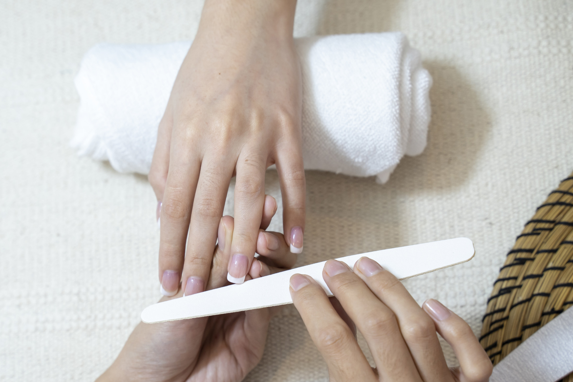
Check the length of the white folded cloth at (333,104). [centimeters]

Approximately 19.0 cm.

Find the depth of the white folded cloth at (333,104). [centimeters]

It's roughly 30.3 cm from the lens.

